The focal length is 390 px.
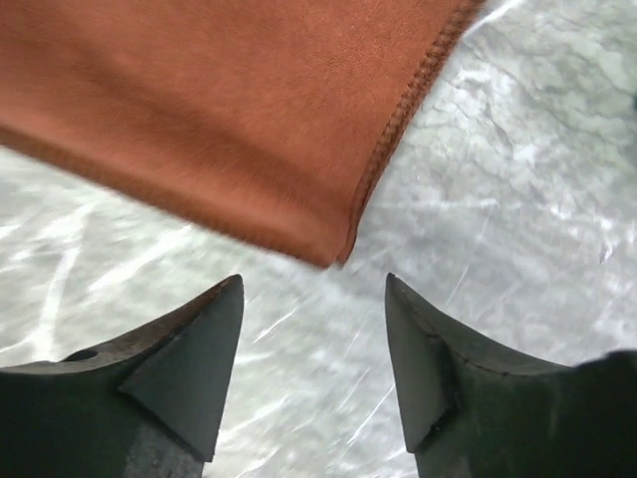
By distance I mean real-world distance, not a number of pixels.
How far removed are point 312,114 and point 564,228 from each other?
0.522 feet

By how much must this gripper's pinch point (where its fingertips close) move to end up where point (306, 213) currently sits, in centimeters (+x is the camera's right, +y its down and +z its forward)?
(-0.5, -3.0, 4.3)

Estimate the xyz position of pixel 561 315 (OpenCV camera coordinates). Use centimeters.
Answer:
(15.0, 5.0, 24.7)

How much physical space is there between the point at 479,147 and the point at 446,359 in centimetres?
15.6

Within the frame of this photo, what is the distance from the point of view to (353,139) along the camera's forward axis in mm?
184

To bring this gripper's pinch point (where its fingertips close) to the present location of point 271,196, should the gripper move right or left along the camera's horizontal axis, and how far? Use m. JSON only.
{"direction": "left", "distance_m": 0.021}

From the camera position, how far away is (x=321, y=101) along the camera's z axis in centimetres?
18.0

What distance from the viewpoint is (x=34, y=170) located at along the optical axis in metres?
0.187

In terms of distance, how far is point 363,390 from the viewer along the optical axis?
255 mm

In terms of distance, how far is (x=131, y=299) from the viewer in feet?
0.711

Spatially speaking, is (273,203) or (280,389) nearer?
(273,203)

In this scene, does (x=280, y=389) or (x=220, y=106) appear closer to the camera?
(x=220, y=106)

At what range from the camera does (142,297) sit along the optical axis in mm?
217

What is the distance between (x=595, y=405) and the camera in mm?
37

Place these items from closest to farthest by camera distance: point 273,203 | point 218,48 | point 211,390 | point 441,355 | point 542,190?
point 441,355
point 211,390
point 218,48
point 273,203
point 542,190

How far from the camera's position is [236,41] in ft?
0.550

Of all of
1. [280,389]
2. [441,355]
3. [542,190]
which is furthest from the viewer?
[280,389]

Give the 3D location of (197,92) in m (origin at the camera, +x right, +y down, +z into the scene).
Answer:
(-0.058, -0.065, 0.174)

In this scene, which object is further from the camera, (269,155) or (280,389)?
(280,389)

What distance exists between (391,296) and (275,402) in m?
0.159

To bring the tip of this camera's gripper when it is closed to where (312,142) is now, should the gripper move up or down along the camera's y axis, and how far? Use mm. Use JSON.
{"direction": "up", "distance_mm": 63}

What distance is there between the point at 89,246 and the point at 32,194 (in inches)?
1.39

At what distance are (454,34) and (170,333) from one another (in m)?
0.163

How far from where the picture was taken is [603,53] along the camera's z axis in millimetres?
190

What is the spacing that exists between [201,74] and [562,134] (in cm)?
18.3

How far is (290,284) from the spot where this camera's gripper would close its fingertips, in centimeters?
7.5

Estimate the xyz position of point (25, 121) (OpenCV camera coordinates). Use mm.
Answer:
(-135, -51, 173)
